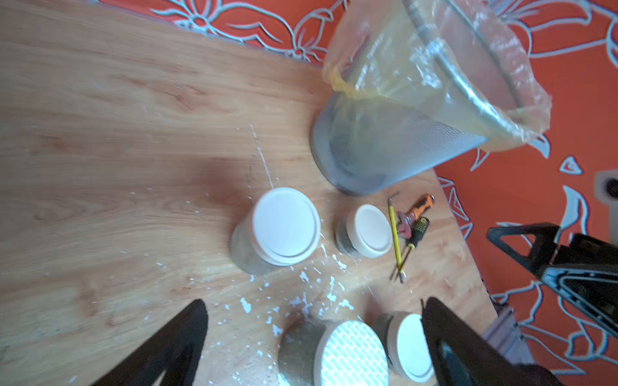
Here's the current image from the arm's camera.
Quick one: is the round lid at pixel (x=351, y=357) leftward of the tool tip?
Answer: No
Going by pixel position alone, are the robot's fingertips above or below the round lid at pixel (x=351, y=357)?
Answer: Above
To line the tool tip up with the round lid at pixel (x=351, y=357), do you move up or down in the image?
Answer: Down
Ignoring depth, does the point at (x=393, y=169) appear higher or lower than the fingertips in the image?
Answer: Higher
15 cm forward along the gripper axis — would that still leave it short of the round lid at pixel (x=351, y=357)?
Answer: No
